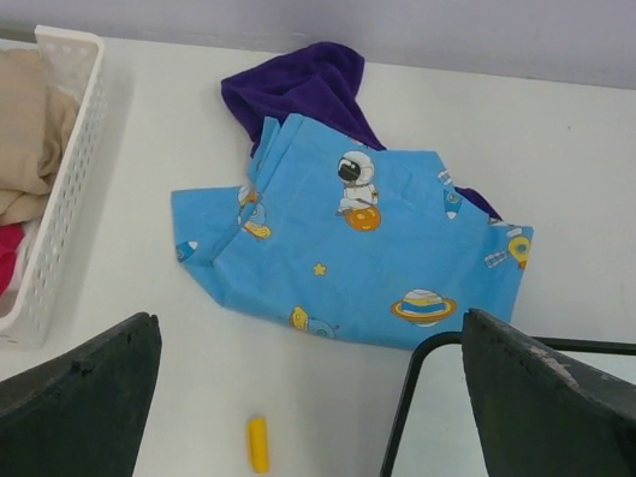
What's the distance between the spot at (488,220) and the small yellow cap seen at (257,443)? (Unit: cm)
29.9 centimeters
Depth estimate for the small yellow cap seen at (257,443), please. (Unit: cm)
40.1 centimeters
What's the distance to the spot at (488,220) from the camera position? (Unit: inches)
20.0 inches
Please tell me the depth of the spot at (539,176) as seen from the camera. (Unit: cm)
60.2 centimeters
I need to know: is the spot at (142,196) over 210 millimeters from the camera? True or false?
true
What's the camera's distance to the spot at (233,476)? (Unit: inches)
15.5 inches
